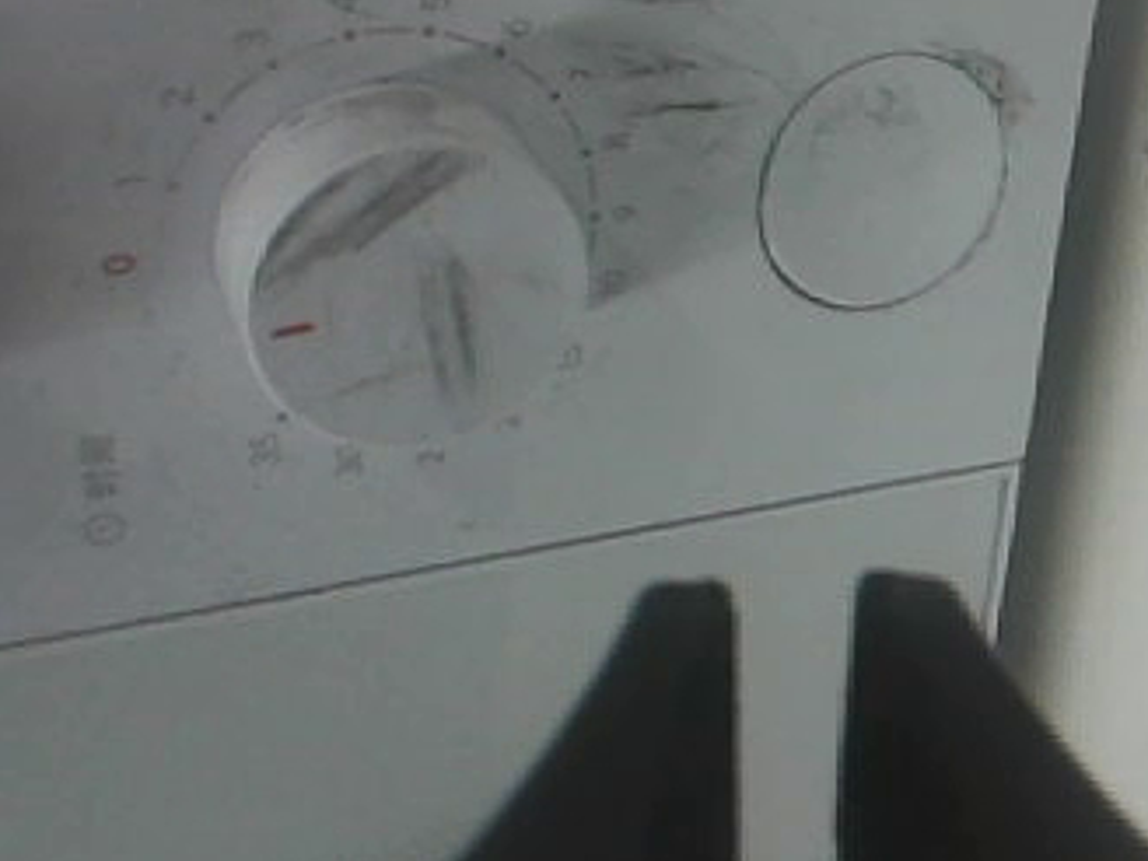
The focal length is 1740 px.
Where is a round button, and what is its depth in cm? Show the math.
Location: (883, 176)
Edge pixels: (786, 279), (979, 86)
Apparent size = sqrt((979 - 786)**2 + (279 - 86)**2) = 273 px
True size ~ 3.5 cm
Distance from the camera = focal length * true size / apparent size = 1740 * 3.5 / 273 = 22.3 cm
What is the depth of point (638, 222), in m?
0.209
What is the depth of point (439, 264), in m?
0.182
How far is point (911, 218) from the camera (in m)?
0.226
